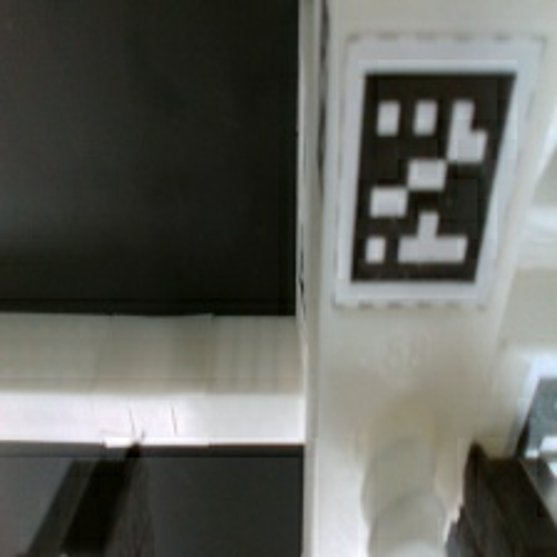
Question: Check if the point at (142, 85) is closer to camera than the point at (6, 242).
Answer: yes

Question: Please report the distance between the lens and the point at (498, 366). Write numbers in words.
Answer: three inches

Question: What depth would a depth sensor at the camera report for the point at (523, 451)? Write numbers in words.
Answer: three inches

